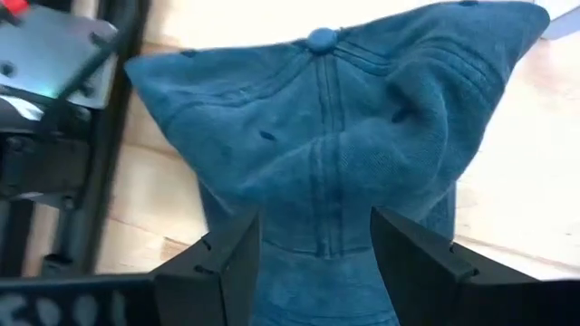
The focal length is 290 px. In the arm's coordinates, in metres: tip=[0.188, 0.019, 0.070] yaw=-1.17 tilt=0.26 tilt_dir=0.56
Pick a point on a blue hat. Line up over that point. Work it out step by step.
Blue hat: pixel (344, 155)
Where the gripper would land: (317, 202)
Offset right in the picture ≈ 0.013 m
Offset up in the picture ≈ 0.022 m
Picture right, in the arm's axes = (cos(yaw), sin(yaw)) = (cos(-1.17), sin(-1.17)) = (0.390, -0.921)
Picture up, in the arm's axes = (-sin(yaw), cos(yaw)) = (0.921, 0.390)
Move = offset right · picture right + offset up · picture up = 0.013 · (0.390, -0.921) + 0.022 · (0.921, 0.390) = (0.025, -0.003) m
Goal = tip + move = (0.188, 0.019) + (0.025, -0.003) = (0.213, 0.016) m
Distance to move = √(0.025² + (-0.003)²) = 0.025 m
Lined up to begin with (within 0.02 m)? 0.025 ≥ 0.02, so no
